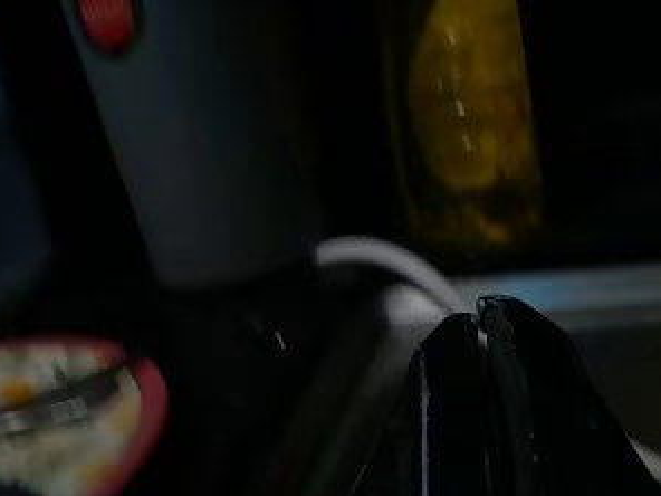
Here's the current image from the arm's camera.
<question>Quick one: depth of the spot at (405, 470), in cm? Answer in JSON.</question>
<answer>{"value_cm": 7.8}</answer>
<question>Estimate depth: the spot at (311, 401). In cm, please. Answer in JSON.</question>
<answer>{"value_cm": 40.5}</answer>
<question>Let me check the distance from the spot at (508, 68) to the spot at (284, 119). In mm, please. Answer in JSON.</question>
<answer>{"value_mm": 128}</answer>
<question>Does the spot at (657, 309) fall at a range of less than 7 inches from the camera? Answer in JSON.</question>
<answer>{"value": false}</answer>
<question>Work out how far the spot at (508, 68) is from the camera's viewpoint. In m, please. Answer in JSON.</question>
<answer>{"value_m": 0.491}</answer>
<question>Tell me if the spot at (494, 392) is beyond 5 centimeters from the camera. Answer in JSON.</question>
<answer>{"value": true}</answer>
